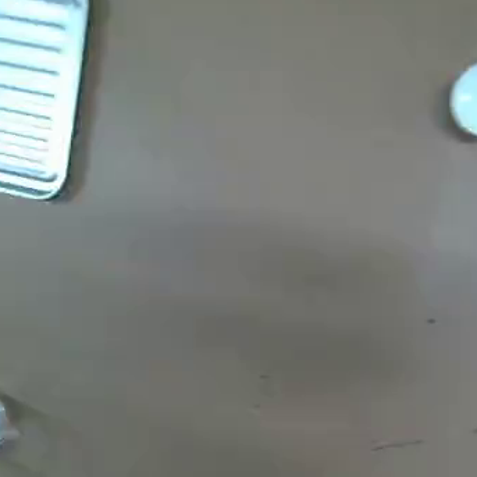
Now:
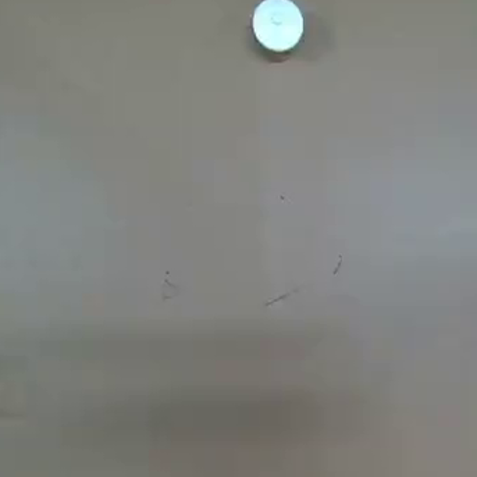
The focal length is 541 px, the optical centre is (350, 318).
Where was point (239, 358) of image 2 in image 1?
out of view
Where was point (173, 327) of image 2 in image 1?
[255, 442]
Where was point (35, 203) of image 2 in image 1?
[128, 255]
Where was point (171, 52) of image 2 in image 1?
[333, 103]
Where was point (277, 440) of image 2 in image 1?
out of view
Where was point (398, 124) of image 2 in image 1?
out of view
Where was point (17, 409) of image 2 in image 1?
out of view
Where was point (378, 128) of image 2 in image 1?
out of view
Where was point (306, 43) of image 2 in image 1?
out of view
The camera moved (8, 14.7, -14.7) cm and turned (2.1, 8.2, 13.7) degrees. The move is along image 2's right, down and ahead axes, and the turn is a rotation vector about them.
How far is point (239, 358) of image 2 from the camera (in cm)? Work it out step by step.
Match in image 1: out of view, so can't triangulate
Depth ≈ 62.5 cm
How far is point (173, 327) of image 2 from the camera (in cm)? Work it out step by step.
Match in image 1: (255, 442)
Lens distortion: small
Corrected for the turn = (255, 442) rotated by (-2.1, -8.2, -13.7) degrees = (208, 497)
Disparity in y = 497 − 327 = 170 px
Pixels from centre = 497 − 318 = 179 px
Depth = (focal length × move down − pixels from centre × move ahead) ÷ disparity = (541 × 14.7 − 179 × (-14.7)) ÷ 170 = (7952.7 − (-2631.3)) ÷ 170 = 10584 ÷ 170 = 62.3 cm
